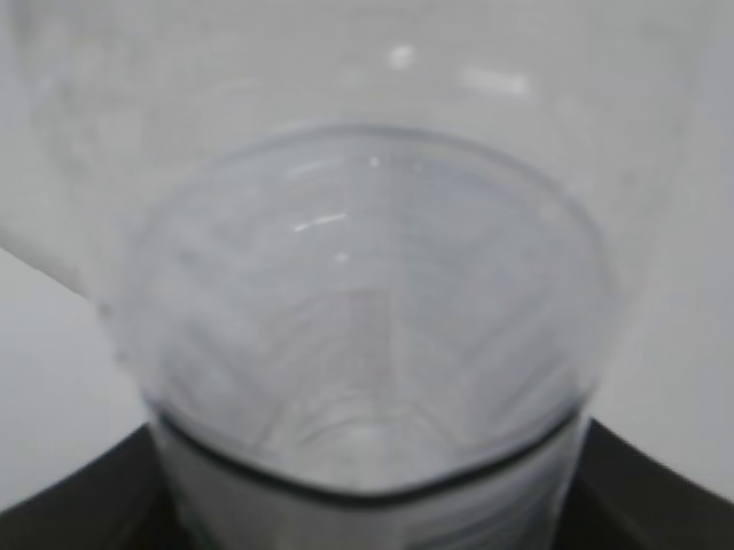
Operator: Quick one: the point at <157, 454> nearer the lens than the point at <17, 273>? Write 1 for yes and 0 for no.
Robot: 1
Operator: Can you measure the point at <83, 407> to the point at <61, 358>? (in centimeters) Leave out the unit.
Robot: 5.7
Operator: Could you work out the distance between the point at <673, 533> and the point at <82, 363>? (in centimeters) Leave out the unit.
Robot: 44.7
Operator: In this image, is the point at <61, 358> over 30 cm away from the camera? Write 1 for yes and 0 for no.
Robot: 1
Operator: how far behind the point at <673, 533>, depth-wise, is the point at <51, 380>? (in centimeters) Leave out the unit.
Robot: 34.4
Operator: For this image, determine the depth of the point at <82, 363>. (in centimeters) Leave out the unit.
Robot: 42.8
Operator: What's the 3D distance the point at <157, 454> to the point at <17, 273>? (in centimeters) Leave out the unit.
Robot: 50.6
